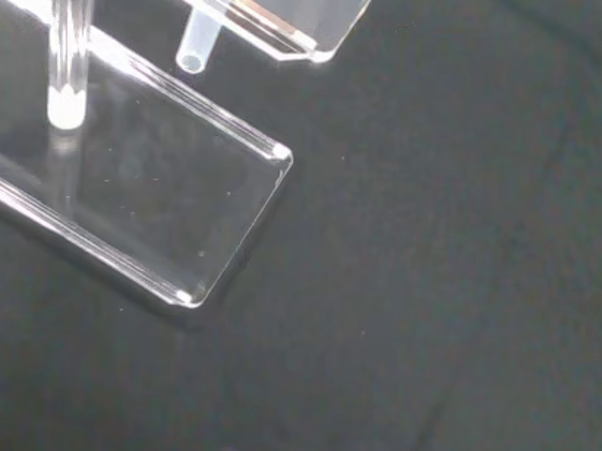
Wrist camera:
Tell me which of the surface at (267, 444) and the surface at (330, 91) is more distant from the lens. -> surface at (330, 91)
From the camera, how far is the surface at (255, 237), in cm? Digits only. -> 41.7
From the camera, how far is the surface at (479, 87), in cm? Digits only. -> 48.9
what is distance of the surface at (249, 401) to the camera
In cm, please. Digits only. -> 38.6
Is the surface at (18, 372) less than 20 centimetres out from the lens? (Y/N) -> N
